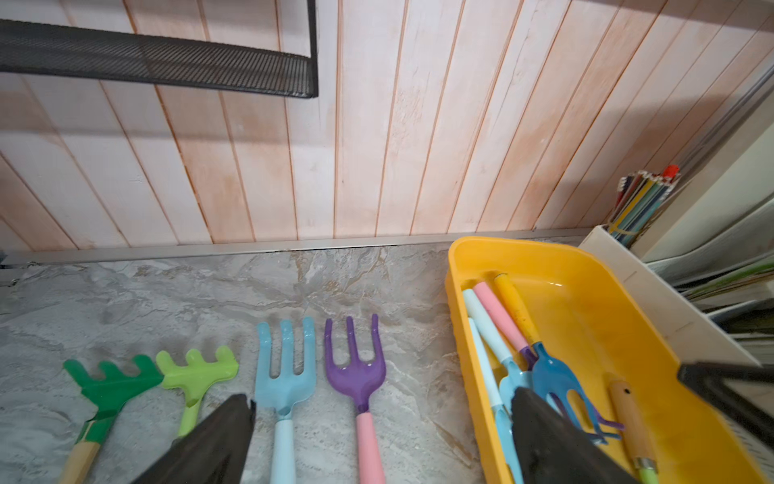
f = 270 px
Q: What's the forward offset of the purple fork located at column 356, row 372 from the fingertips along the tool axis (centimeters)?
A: 15.2cm.
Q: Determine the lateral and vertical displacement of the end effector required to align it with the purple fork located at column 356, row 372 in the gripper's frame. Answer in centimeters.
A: Left by 2.7cm, down by 17.0cm.
